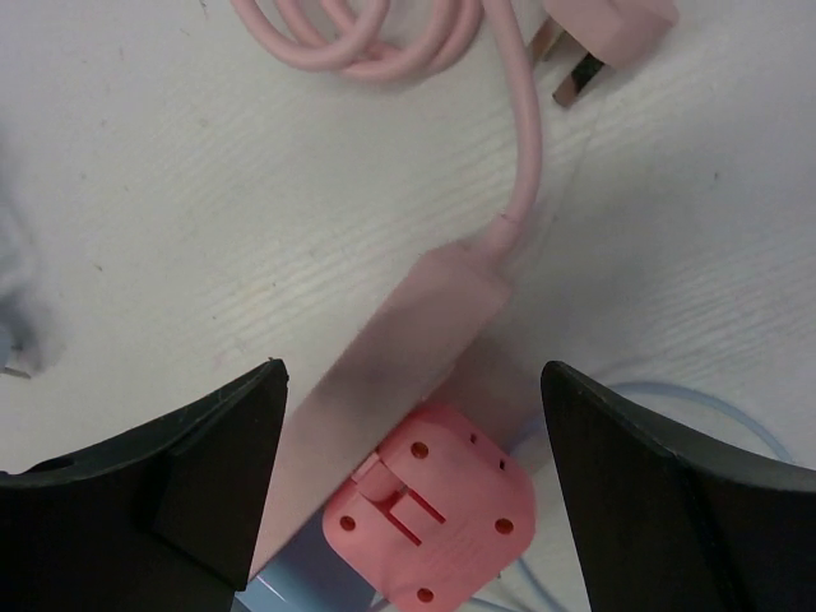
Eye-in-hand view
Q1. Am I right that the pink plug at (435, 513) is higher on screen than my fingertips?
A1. No.

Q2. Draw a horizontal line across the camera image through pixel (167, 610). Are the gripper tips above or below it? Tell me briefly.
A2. The gripper tips appear above pixel (167, 610) in the camera image.

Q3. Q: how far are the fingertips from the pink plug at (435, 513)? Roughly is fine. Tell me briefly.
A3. From the fingertips, the distance to the pink plug at (435, 513) comes to 0.05 meters.

